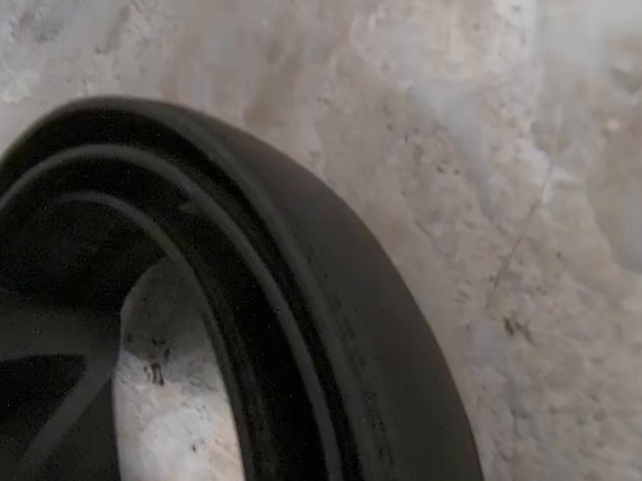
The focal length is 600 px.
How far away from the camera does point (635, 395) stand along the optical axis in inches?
3.64

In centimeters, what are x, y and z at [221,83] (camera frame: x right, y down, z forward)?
(-2.3, -3.3, 15.5)

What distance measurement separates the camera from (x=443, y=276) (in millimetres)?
116

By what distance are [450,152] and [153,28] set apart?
3.63 inches

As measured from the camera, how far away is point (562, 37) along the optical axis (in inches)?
4.21

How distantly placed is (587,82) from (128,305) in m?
0.125

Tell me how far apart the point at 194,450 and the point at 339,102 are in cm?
8.6

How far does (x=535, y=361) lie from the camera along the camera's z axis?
0.103 m

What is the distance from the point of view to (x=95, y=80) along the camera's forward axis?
0.606 ft

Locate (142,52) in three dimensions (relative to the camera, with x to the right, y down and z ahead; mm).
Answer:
(-45, -43, 173)

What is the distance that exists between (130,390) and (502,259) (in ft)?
0.357

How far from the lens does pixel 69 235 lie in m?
0.147

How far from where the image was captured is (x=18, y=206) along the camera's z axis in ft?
0.463

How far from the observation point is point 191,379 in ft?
0.503

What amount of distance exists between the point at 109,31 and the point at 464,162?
113mm

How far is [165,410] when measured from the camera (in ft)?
0.519

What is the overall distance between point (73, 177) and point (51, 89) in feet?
0.250

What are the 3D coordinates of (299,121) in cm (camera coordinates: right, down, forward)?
(-0.4, -2.3, 14.0)
